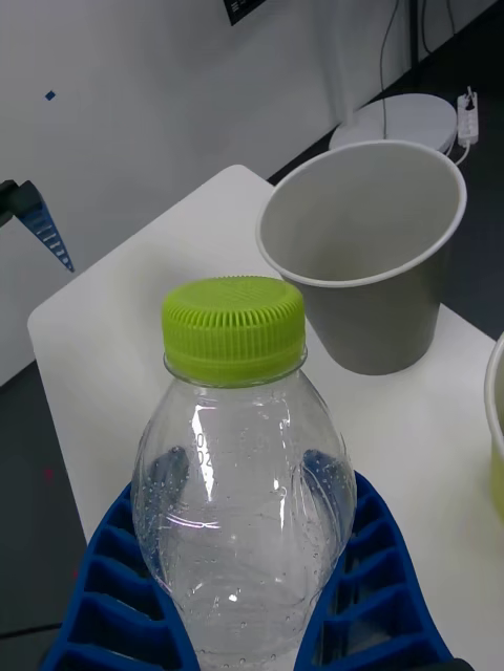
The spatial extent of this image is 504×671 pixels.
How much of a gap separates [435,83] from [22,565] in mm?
2767

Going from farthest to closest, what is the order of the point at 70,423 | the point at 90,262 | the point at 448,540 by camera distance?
1. the point at 90,262
2. the point at 70,423
3. the point at 448,540

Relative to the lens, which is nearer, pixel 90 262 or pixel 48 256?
pixel 48 256

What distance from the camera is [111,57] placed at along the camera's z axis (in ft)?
4.626

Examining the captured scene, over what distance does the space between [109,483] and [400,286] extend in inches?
19.26

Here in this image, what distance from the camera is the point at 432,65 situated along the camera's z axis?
83.41 inches

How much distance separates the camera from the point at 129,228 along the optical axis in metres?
1.833

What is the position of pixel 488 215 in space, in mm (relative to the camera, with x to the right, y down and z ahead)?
(897, -461, 1520)

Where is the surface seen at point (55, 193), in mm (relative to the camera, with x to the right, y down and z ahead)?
(-741, -562, 1576)

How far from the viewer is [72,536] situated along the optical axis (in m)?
1.421

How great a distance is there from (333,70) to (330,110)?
17.8cm

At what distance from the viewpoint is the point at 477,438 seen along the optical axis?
471mm

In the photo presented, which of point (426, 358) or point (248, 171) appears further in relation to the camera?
point (248, 171)

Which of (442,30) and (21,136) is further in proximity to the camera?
(442,30)

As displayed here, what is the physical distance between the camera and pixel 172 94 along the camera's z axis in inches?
62.73

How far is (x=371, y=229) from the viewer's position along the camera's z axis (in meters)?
0.553

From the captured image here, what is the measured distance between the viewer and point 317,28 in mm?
1748

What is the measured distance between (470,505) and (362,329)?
223 millimetres

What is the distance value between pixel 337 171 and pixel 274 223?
10.3cm

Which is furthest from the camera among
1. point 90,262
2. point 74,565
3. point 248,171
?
point 90,262

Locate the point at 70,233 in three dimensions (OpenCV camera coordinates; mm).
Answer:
(-733, -439, 1702)

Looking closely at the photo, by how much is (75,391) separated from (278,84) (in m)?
1.684

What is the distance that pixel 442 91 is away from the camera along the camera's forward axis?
6.503 feet
